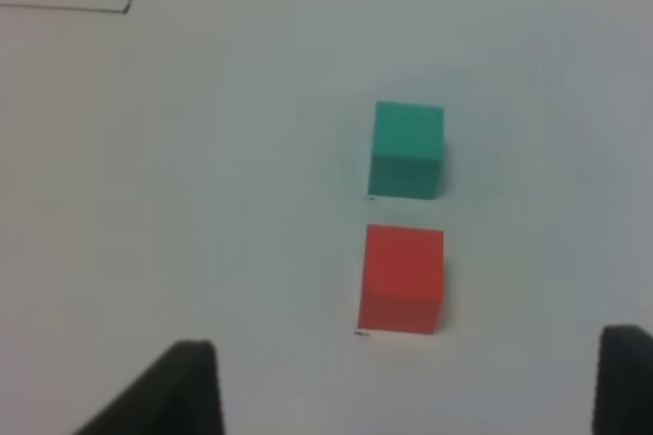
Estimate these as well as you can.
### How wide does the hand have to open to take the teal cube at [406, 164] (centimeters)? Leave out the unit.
3.9

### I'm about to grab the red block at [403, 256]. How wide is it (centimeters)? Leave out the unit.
3.9

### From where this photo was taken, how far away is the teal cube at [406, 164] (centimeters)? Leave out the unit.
41.7

